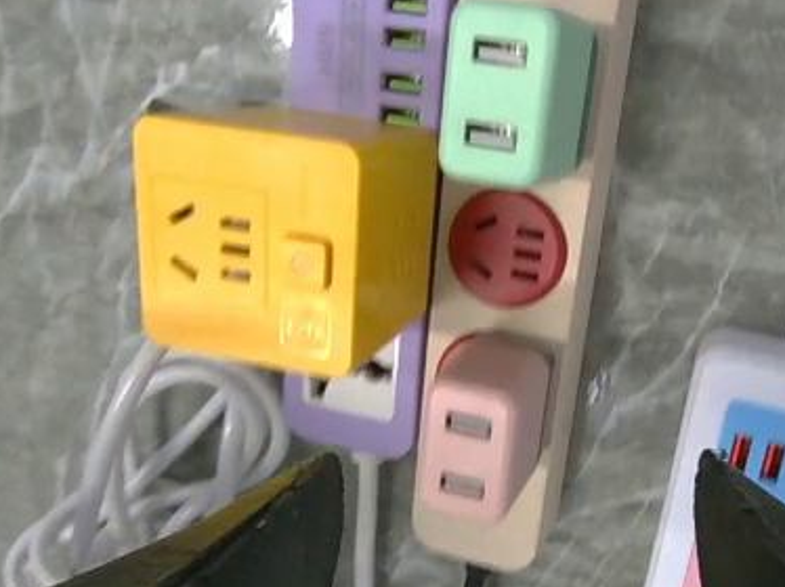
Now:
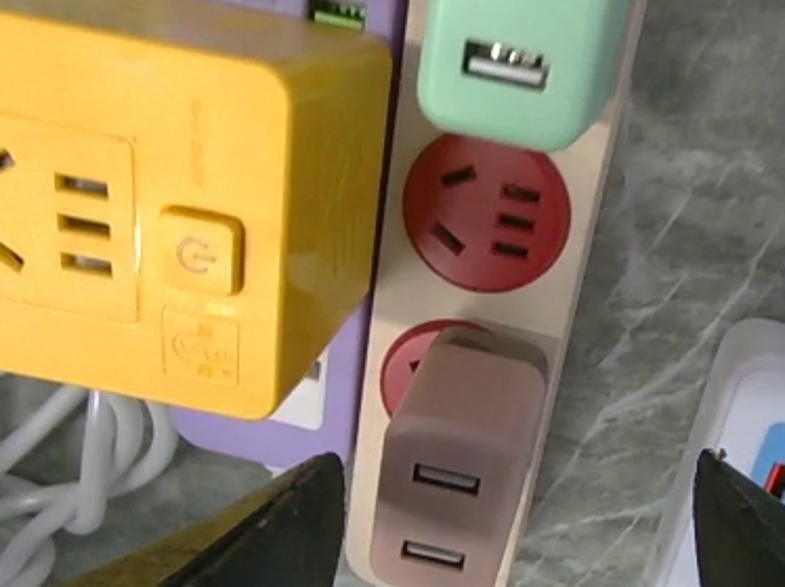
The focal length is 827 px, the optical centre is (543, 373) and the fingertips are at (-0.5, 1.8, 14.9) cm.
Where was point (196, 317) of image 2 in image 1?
[301, 306]
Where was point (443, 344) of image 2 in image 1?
[476, 344]
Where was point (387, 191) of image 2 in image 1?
[437, 238]
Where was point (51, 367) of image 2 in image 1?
[210, 345]
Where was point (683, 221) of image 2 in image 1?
[663, 254]
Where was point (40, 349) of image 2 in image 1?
[204, 332]
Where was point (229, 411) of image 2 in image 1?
[321, 370]
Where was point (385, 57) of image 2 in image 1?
[432, 144]
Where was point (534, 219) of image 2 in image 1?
[540, 251]
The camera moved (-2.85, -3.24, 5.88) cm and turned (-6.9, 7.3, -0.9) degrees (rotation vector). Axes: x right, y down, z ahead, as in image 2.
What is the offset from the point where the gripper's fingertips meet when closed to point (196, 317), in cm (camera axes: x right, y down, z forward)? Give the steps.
Match in image 1: (301, 306)
Lens distortion: small
Without the rotation = (301, 306) rotated by (6.9, -7.3, 0.9) degrees = (178, 193)
Shift in y = 193 - 317 = -124 px
Pixels from centre = 193 - 373 = -180 px
Depth = (focal length · move down - pixels from centre · move ahead) / shift = (827 · (-3.24) - (-180) · 5.88) / (-124) = (-2679.48 - (-1058.4)) / (-124) = -1621.08 / (-124) = 13.1 cm
Right of the camera = (x - centre x) · depth / focal length = (196 - 543) · 13.1 / 827 = -5.5 cm
Down from the camera = (y - centre y) · depth / focal length = (317 - 373) · 13.1 / 827 = -0.9 cm
From the fingertips = (right, down, depth) - fingertips = (-5.5, -0.9, 13.1) - (-0.5, 1.8, 14.9) = (-5.0, -2.7, -1.8) cm
Between the fingers? no
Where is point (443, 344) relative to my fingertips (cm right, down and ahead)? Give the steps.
Match in image 1: (476, 344)
Lens distortion: small
Without the rotation = (476, 344) rotated by (6.9, -7.3, 0.9) degrees = (368, 240)
Shift in y = 240 - 344 = -104 px
Pixels from centre = 240 - 373 = -133 px
Depth = (focal length · move down - pixels from centre · move ahead) / shift = (827 · (-3.24) - (-133) · 5.88) / (-104) = (-2679.48 - (-782.04)) / (-104) = -1897.44 / (-104) = 18.2 cm
Right of the camera = (x - centre x) · depth / focal length = (443 - 543) · 18.2 / 827 = -2.2 cm
Down from the camera = (y - centre y) · depth / focal length = (344 - 373) · 18.2 / 827 = -0.6 cm
From the fingertips = (right, down, depth) - fingertips = (-2.2, -0.6, 18.2) - (-0.5, 1.8, 14.9) = (-1.7, -2.4, 3.3) cm
Between the fingers? no
